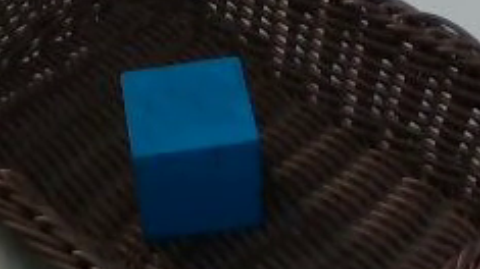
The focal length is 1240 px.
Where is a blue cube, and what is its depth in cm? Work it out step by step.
Pixel: (195, 149)
Endpoints: (183, 63), (207, 230)
Size in pixels = sqrt((207 - 183)^2 + (230 - 63)^2) = 169 px
Actual size: about 6.9 cm
Depth = focal length * actual size / size in pixels = 1240 * 6.9 / 169 = 50.6 cm
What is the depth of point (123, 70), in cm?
57.9
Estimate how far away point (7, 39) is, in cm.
58.9
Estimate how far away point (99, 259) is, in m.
0.449
